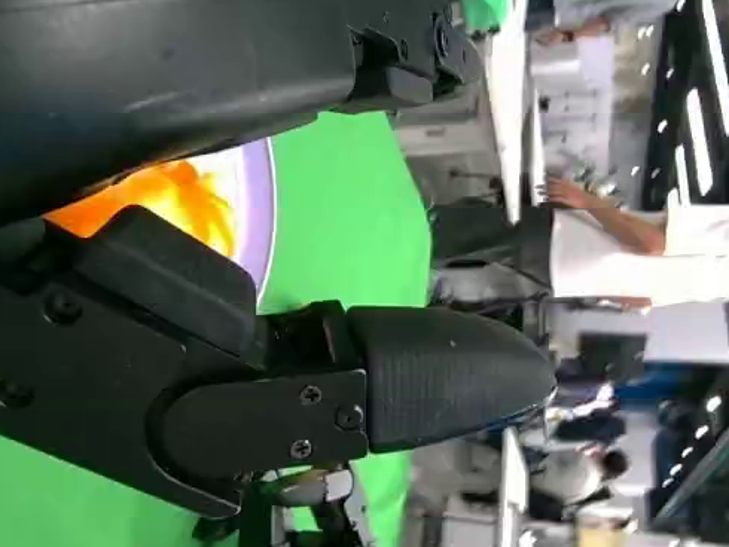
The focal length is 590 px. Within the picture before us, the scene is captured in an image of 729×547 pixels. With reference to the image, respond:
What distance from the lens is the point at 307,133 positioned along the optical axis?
0.475 metres

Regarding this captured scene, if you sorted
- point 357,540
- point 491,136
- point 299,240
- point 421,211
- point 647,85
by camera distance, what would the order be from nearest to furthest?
1. point 357,540
2. point 299,240
3. point 421,211
4. point 491,136
5. point 647,85

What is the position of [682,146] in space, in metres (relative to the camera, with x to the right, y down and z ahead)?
(3.105, -1.251, 5.651)

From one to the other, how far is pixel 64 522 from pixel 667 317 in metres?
3.291

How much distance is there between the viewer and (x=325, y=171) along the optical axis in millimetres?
505

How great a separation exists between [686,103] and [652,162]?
64.1 centimetres

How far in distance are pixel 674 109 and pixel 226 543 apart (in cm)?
650.4

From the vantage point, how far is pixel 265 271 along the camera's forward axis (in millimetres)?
356

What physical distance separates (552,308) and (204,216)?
3.028 metres

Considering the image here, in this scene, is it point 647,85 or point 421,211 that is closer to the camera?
point 421,211

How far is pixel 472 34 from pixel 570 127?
17.603ft

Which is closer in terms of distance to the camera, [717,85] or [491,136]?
[491,136]

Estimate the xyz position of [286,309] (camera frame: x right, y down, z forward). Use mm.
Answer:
(-57, 27, 432)

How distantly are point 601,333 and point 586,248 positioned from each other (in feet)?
5.154

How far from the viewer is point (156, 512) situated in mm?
298

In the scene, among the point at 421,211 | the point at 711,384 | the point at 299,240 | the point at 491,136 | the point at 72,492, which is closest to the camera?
the point at 72,492

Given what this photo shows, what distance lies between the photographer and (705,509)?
4.833 meters

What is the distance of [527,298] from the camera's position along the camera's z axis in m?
2.893

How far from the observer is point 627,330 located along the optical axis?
9.848 ft

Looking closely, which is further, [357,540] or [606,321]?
[606,321]

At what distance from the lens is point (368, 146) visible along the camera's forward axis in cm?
60.8

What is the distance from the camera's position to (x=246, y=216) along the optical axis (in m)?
0.362

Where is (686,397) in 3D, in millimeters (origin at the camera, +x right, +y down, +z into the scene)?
(2753, 1066, 4996)
